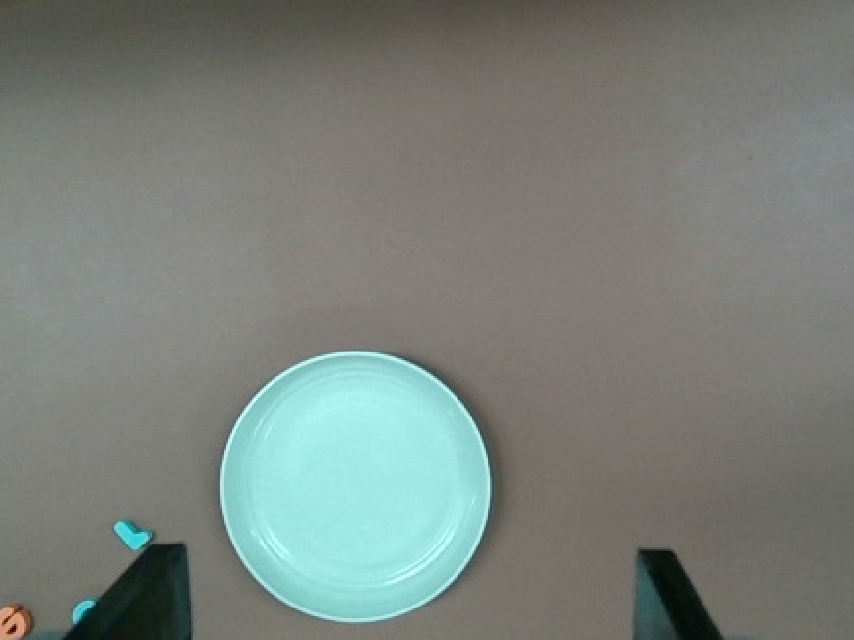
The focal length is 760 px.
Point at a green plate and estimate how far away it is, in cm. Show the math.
Position in the image: (355, 485)
Edges: (260, 391), (452, 583)
Size in the image = √((452 - 260)² + (583 - 391)²) = 272 px
True size ≈ 20.0 cm
Distance = focal length · true size / size in the image = 760 · 20.0 / 272 = 55.9 cm
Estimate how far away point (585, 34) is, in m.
0.590
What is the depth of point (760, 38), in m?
0.589
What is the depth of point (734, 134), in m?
0.587
